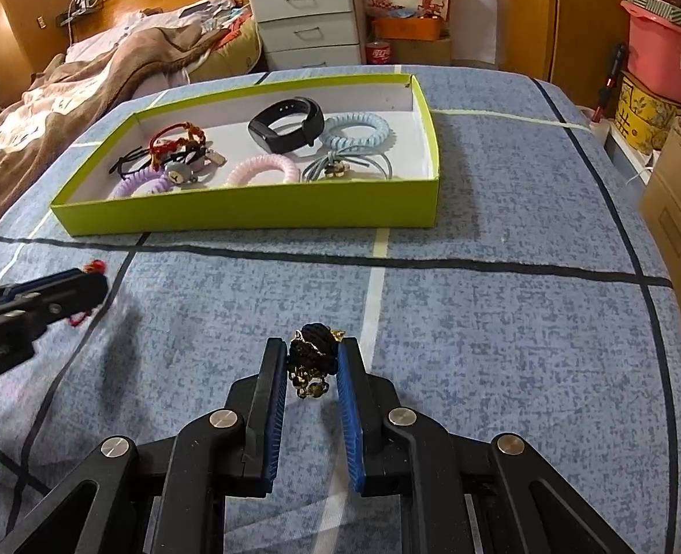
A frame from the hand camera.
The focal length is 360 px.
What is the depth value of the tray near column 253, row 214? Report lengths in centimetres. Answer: I'd say 19.3 cm.
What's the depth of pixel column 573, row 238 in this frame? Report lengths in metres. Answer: 0.173 m or so.
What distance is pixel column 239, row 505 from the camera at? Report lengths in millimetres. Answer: It's about 112 mm away.
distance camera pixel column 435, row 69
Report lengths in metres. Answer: Depth: 0.330 m.
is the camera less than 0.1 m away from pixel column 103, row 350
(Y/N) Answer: N
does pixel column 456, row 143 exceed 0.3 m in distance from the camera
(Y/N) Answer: N
